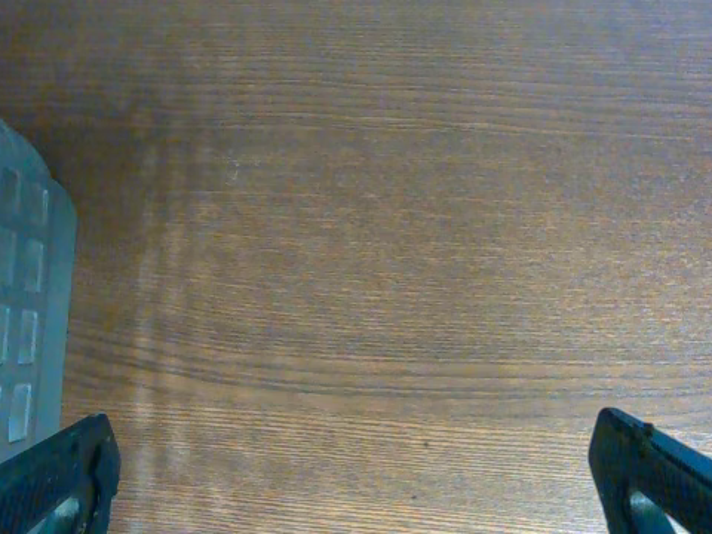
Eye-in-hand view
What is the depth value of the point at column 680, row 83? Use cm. 30.1cm
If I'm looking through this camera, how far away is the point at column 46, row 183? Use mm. 277mm
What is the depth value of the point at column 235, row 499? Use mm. 268mm
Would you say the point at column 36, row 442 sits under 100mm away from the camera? no
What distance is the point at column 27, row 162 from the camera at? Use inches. 10.2in
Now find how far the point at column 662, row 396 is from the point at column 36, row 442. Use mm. 344mm
